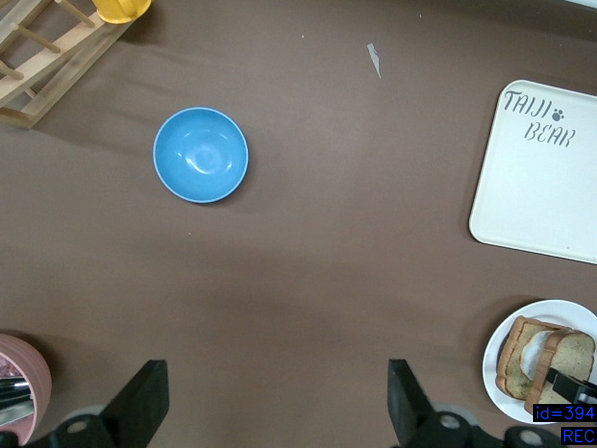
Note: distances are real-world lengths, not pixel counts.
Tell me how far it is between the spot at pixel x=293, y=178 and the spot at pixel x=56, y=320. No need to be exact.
18 inches.
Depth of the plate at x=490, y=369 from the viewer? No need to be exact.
24 inches.
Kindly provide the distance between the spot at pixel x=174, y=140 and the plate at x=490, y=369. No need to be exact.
25 inches.
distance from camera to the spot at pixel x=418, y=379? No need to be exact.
25 inches.
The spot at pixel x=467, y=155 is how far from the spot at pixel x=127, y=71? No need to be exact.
21 inches.
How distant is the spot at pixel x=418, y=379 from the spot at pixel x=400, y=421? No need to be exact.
23 inches.
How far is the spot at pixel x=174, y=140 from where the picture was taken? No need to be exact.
22 inches.
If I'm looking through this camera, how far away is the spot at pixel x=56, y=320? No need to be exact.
24 inches.
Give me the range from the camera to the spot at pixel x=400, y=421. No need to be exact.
5 inches.
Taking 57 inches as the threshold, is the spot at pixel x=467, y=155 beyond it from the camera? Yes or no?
No.
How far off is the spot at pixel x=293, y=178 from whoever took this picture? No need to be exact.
23 inches.
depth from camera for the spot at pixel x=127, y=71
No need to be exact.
22 inches.
